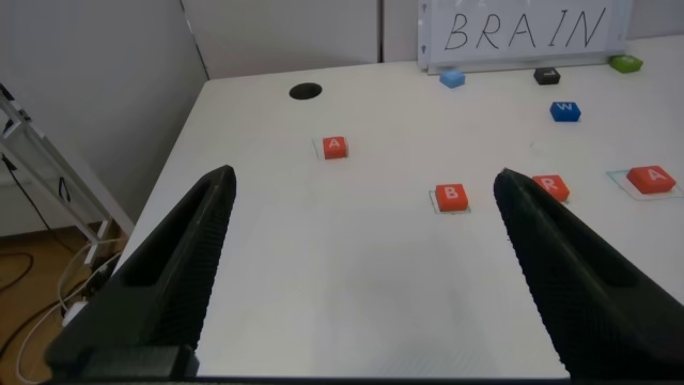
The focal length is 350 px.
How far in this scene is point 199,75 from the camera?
28.75 inches

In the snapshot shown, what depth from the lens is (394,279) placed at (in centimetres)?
33.6

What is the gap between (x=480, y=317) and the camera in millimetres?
303

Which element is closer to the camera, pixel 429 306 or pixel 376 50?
pixel 429 306

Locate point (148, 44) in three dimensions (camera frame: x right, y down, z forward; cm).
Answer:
(-31.8, -25.0, 58.1)

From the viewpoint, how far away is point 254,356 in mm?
295

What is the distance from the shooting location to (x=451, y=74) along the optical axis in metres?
0.57

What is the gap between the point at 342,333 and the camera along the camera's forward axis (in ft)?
0.99

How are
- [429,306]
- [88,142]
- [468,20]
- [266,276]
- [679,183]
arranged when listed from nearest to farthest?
1. [429,306]
2. [266,276]
3. [679,183]
4. [88,142]
5. [468,20]

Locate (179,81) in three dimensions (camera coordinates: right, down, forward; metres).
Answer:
(-0.305, -0.213, 0.668)

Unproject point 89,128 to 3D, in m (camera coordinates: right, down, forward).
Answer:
(-0.341, -0.087, 0.474)

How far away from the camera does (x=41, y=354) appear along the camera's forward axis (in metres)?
1.04

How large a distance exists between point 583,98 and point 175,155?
2.046ft

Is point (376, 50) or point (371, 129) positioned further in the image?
point (376, 50)

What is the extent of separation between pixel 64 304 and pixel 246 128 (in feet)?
3.59

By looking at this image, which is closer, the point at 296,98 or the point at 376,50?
the point at 296,98

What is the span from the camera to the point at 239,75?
712 millimetres

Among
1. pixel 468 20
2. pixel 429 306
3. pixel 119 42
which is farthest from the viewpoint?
pixel 468 20

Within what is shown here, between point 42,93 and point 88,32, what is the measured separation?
4.54 inches

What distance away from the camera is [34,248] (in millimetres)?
1349

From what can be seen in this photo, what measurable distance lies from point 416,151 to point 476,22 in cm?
29.3

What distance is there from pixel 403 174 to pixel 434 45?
0.30 metres

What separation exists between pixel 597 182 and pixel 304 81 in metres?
0.47
